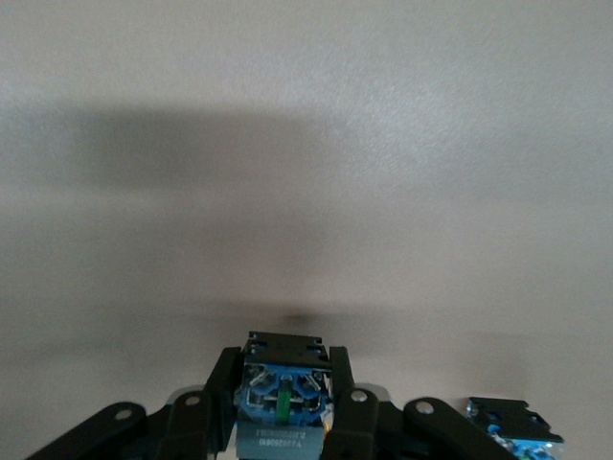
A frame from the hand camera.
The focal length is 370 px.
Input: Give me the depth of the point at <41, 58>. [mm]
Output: Close to 140 mm.
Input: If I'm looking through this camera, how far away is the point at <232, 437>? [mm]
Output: About 184 mm from the camera.
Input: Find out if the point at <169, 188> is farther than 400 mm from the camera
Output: no
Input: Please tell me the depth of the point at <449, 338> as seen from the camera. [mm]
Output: Looks like 182 mm.
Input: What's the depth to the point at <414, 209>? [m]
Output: Looks like 0.163 m.
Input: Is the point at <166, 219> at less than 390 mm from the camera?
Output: yes
